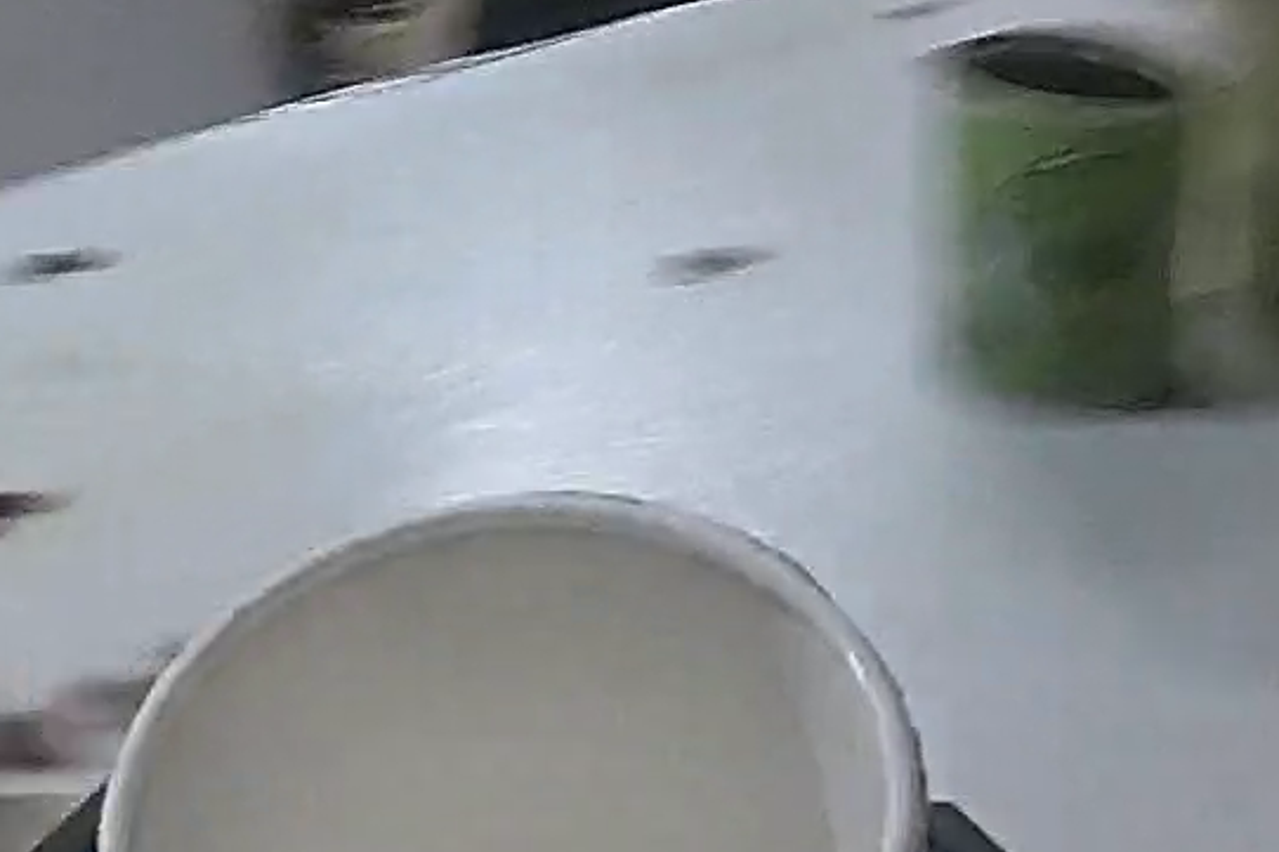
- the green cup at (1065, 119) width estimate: 57 millimeters
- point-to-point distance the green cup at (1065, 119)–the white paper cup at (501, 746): 315 millimeters
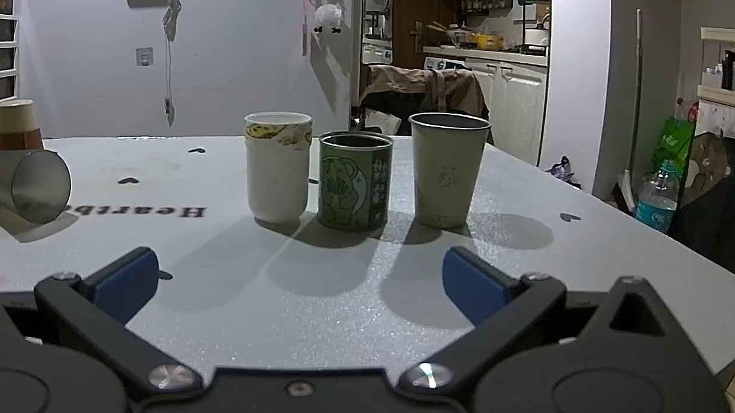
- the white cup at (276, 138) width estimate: 58 millimeters
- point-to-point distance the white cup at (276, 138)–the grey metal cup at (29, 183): 253 millimeters
